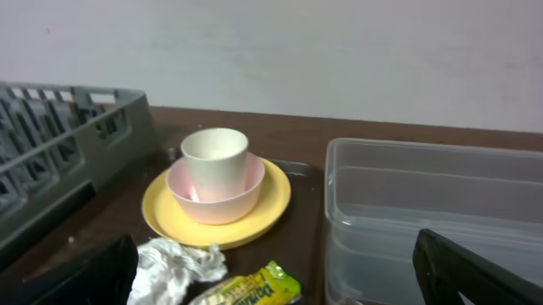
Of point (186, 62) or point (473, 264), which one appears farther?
point (186, 62)

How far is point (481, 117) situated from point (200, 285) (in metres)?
0.55

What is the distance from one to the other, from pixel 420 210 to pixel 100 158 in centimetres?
41.5

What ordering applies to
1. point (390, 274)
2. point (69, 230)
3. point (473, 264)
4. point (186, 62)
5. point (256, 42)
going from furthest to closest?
point (186, 62) > point (256, 42) > point (69, 230) > point (390, 274) > point (473, 264)

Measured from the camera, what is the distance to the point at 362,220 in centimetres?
20.0

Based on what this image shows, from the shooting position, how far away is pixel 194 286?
0.844 feet

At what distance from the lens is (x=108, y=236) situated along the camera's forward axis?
1.041 ft

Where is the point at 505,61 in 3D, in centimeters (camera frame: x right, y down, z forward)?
(38.9, -15.3, 46.7)

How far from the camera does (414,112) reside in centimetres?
54.2

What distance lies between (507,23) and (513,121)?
0.565 feet

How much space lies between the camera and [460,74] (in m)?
0.49

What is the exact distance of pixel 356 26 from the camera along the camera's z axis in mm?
499

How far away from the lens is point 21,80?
750mm

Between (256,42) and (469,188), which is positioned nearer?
(469,188)

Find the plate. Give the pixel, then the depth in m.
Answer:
(268, 206), 0.355 m

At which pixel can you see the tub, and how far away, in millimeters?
[428, 197], 316 millimeters

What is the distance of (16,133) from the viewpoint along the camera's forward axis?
52.3cm

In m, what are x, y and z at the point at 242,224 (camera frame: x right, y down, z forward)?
(-0.034, 0.085, 0.329)

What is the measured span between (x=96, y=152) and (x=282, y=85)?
0.36 metres
